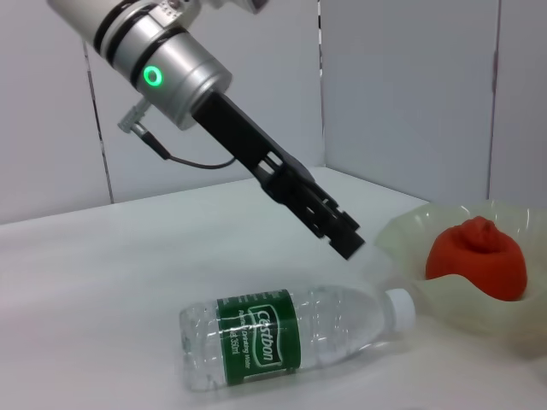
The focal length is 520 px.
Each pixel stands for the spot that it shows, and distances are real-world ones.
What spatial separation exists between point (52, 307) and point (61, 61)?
406 mm

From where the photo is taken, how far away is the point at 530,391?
352 millimetres

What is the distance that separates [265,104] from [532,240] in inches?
20.66

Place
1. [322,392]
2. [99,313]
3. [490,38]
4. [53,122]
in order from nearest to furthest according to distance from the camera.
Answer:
[322,392], [99,313], [490,38], [53,122]

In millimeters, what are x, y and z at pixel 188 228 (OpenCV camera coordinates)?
(-127, 31, 724)

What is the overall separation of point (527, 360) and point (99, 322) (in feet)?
1.192

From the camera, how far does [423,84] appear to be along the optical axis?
2.340ft

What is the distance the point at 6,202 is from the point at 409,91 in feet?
2.024

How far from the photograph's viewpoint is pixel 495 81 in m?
0.607

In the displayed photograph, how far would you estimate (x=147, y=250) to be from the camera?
65.4 cm

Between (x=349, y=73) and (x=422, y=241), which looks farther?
(x=349, y=73)

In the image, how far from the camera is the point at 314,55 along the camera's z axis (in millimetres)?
933

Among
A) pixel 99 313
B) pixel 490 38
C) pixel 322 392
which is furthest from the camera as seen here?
pixel 490 38

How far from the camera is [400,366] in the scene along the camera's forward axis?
0.388 meters

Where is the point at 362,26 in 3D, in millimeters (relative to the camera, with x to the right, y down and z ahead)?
(129, -278, 807)

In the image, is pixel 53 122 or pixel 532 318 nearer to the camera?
pixel 532 318

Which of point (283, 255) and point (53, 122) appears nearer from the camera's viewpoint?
point (283, 255)

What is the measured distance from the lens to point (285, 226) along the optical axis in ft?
2.319

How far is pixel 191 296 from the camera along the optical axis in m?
0.522

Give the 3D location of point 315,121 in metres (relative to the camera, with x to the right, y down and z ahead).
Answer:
(0.069, -0.159, 0.972)

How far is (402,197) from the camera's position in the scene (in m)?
0.792

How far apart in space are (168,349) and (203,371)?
7.3cm

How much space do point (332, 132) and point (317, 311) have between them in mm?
612
